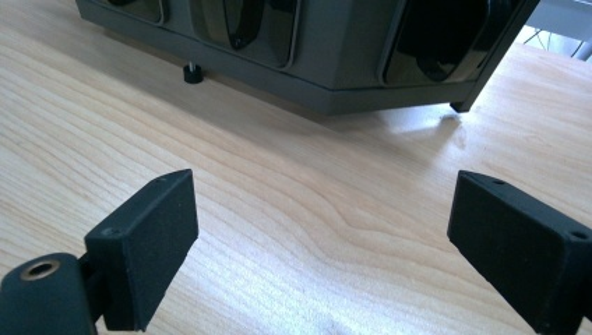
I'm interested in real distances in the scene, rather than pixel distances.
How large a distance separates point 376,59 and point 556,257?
0.517 feet

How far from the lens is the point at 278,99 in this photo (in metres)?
0.26

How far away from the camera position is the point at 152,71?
265 mm

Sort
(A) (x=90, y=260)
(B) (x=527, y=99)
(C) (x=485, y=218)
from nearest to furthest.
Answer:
(A) (x=90, y=260) → (C) (x=485, y=218) → (B) (x=527, y=99)

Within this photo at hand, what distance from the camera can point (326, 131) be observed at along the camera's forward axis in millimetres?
236

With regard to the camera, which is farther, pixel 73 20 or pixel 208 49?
pixel 73 20

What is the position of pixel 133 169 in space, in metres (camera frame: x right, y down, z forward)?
(-0.103, 0.002, 0.193)

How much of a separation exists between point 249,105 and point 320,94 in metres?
0.07

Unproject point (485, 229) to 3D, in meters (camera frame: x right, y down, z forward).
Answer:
(0.052, 0.017, 0.083)

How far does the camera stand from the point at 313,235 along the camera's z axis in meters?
0.18

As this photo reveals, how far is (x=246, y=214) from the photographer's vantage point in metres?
0.18

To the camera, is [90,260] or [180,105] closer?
[90,260]

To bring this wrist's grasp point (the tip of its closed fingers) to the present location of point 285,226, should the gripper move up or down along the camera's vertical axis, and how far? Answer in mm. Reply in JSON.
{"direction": "down", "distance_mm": 28}

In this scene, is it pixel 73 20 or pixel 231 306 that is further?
pixel 73 20

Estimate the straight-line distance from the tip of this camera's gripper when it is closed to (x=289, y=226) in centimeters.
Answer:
7.2

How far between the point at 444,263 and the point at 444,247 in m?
0.01

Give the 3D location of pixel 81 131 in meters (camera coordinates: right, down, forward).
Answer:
(-0.149, -0.024, 0.210)

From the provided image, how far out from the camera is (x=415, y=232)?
18.5cm

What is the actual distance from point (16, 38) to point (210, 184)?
25.5 cm

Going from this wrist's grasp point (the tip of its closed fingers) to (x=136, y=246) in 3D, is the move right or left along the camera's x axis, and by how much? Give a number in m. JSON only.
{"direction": "left", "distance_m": 0.043}

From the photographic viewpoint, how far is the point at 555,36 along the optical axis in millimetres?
1766

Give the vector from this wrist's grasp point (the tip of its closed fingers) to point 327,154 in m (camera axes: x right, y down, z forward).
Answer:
(0.015, -0.016, 0.107)

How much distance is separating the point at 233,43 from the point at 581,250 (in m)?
0.19

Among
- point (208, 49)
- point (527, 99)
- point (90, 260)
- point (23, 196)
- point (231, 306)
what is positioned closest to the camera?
point (90, 260)

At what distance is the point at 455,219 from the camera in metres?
0.10

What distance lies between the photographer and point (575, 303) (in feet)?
0.21

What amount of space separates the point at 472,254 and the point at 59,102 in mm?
279
